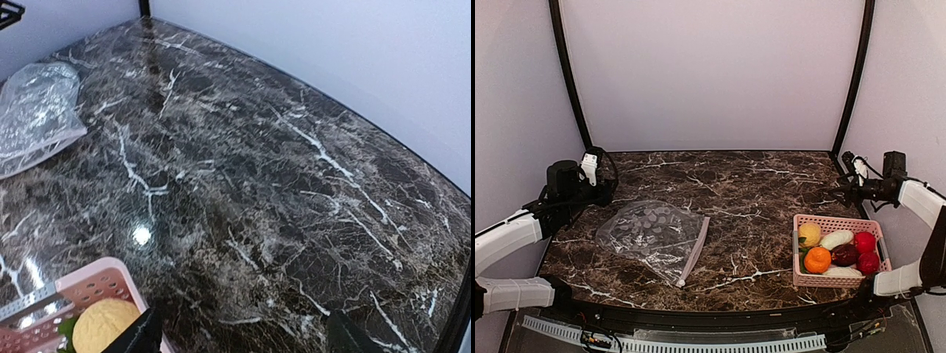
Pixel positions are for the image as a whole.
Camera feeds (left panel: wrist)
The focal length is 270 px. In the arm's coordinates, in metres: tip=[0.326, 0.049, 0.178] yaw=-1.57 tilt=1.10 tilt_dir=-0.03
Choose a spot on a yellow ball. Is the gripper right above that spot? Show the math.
Yellow ball: pixel (102, 322)
Where the gripper would land: (232, 348)
Offset right in the picture ≈ -0.101 m
Offset up in the picture ≈ 0.004 m
Picture right, in the arm's axes = (cos(yaw), sin(yaw)) = (cos(-1.57), sin(-1.57)) = (0.001, -1.000)
Picture up, in the arm's axes = (-sin(yaw), cos(yaw)) = (1.000, 0.001)
Move = offset right × picture right + offset up × picture up = -0.101 × (0.001, -1.000) + 0.004 × (1.000, 0.001) = (0.004, 0.101) m
Goal = tip + move = (0.326, 0.049) + (0.004, 0.101) = (0.330, 0.150) m
Length of the move = √(0.004² + 0.101²) = 0.101 m
Lined up (within 0.02 m)? 0.101 ≥ 0.02, so no
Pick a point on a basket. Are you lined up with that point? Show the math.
Basket: pixel (78, 292)
Where the gripper would land: (232, 348)
Offset right in the picture ≈ -0.133 m
Offset up in the picture ≈ 0.026 m
Picture right, in the arm's axes = (cos(yaw), sin(yaw)) = (cos(-1.57), sin(-1.57)) = (0.001, -1.000)
Picture up, in the arm's axes = (-sin(yaw), cos(yaw)) = (1.000, 0.001)
Move = offset right × picture right + offset up × picture up = -0.133 × (0.001, -1.000) + 0.026 × (1.000, 0.001) = (0.026, 0.133) m
Goal = tip + move = (0.326, 0.049) + (0.026, 0.133) = (0.352, 0.182) m
Length of the move = √(0.026² + 0.133²) = 0.136 m
Lined up (within 0.02 m)? 0.136 ≥ 0.02, so no
